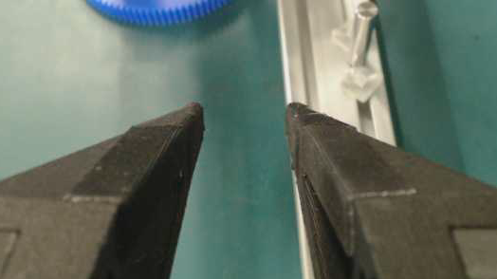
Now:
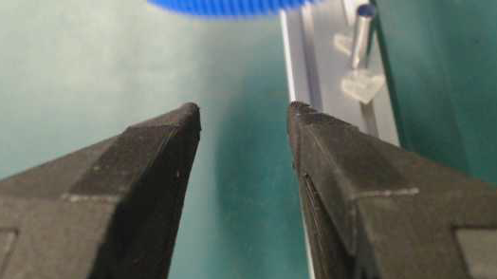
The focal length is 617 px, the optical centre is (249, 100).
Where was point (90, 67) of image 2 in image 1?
[83, 59]
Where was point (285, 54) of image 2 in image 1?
[281, 49]
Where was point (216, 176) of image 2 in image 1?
[210, 174]
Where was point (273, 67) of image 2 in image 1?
[269, 63]
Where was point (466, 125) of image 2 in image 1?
[462, 125]
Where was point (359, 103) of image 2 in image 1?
[357, 102]
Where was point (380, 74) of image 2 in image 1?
[378, 73]
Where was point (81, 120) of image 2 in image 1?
[73, 113]
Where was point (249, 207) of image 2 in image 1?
[243, 205]
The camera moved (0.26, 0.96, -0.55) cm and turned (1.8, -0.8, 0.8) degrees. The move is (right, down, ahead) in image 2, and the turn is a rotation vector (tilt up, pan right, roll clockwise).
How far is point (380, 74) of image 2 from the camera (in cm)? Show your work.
Same point in image 1: (378, 73)
Lens distortion: small
Corrected for the turn = (378, 73) rotated by (-1.8, 0.8, -0.8) degrees = (387, 90)
Parallax in y = 90 - 74 = 16 px
Pixels from centre = 90 - 100 = -10 px
Depth = (focal length · move down - pixels from centre · move ahead) / parallax = (617 · 0.96 - (-10) · (-0.55)) / 16 = (592.32 - 5.5) / 16 = 586.82 / 16 = 36.7 cm
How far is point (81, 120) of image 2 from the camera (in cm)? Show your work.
Same point in image 1: (73, 113)
Lens distortion: small
Corrected for the turn = (73, 113) rotated by (-1.8, 0.8, -0.8) degrees = (82, 135)
Parallax in y = 135 - 120 = 15 px
Pixels from centre = 135 - 100 = 35 px
Depth = (focal length · move down - pixels from centre · move ahead) / parallax = (617 · 0.96 - 35 · (-0.55)) / 15 = (592.32 - (-19.25)) / 15 = 611.57 / 15 = 40.8 cm
